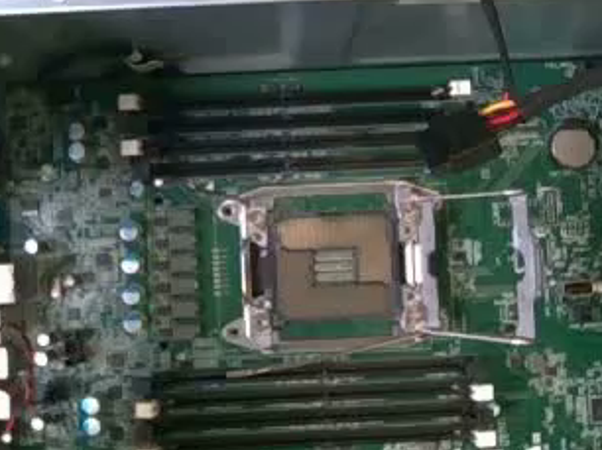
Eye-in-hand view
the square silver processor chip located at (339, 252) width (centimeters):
8.6
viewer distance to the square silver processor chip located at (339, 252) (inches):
14.1
